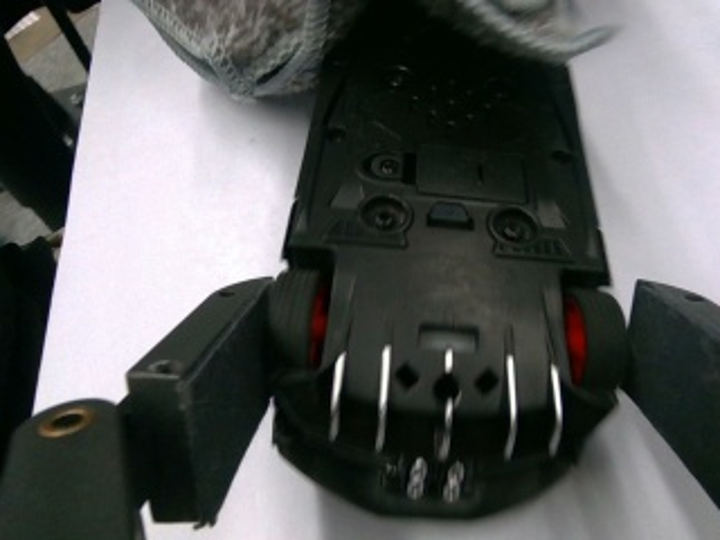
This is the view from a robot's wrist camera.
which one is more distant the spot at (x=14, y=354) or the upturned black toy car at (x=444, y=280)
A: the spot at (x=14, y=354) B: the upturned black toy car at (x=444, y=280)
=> A
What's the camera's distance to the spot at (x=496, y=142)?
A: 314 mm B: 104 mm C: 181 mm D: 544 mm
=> B
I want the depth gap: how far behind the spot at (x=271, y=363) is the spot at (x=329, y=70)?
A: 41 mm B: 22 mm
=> A
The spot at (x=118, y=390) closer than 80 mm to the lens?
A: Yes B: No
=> B
